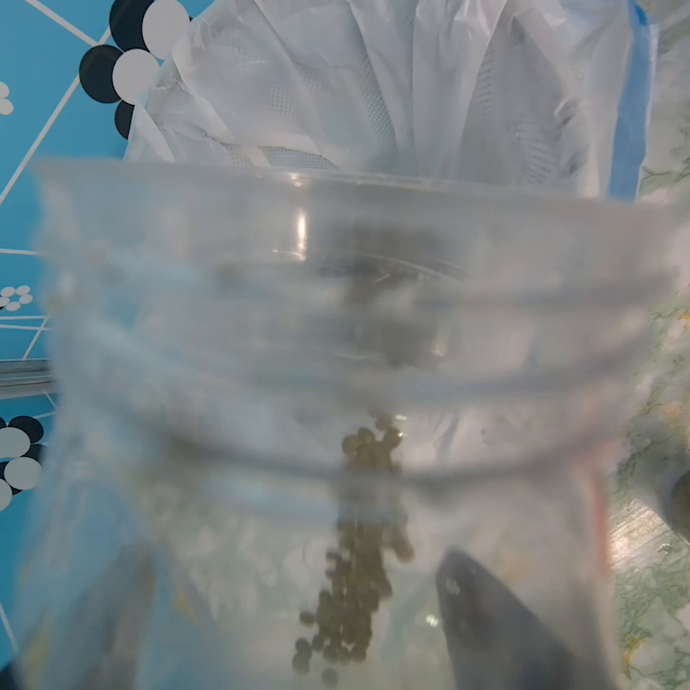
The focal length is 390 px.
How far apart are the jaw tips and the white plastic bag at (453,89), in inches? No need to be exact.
7 in
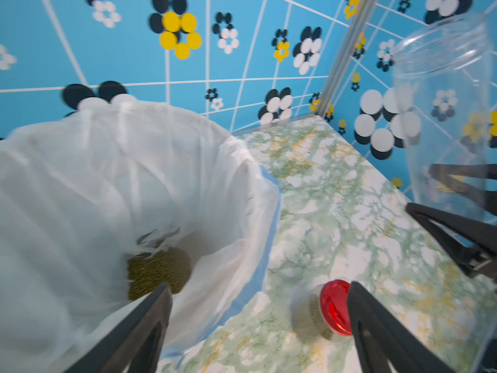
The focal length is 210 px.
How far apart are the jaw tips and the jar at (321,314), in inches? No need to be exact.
10 in
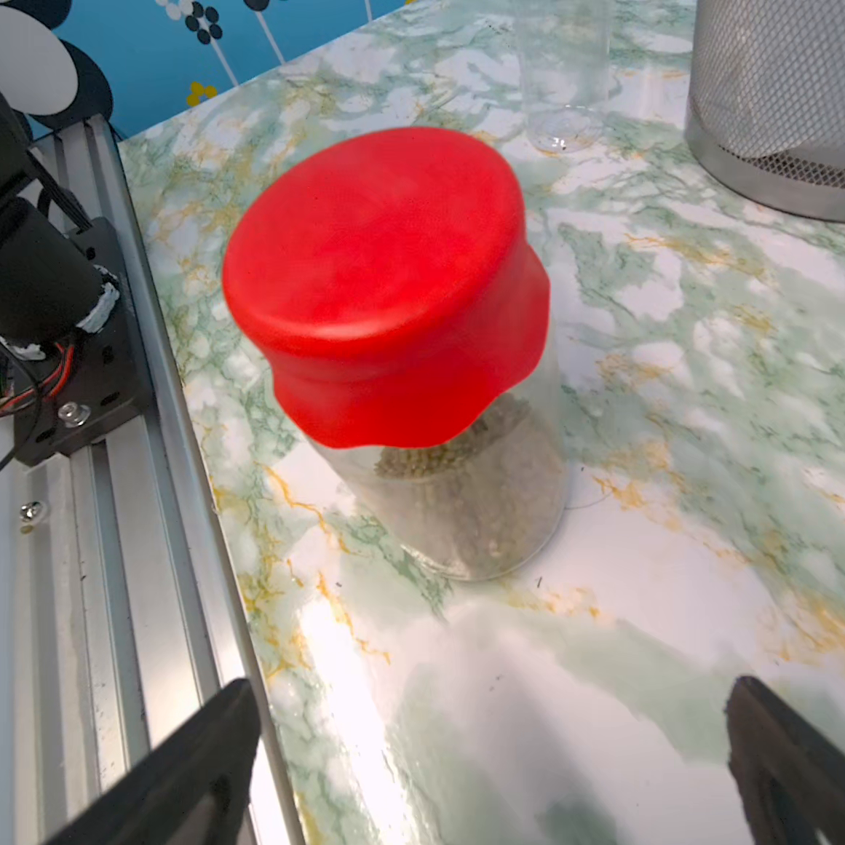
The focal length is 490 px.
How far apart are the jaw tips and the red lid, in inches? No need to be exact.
3 in
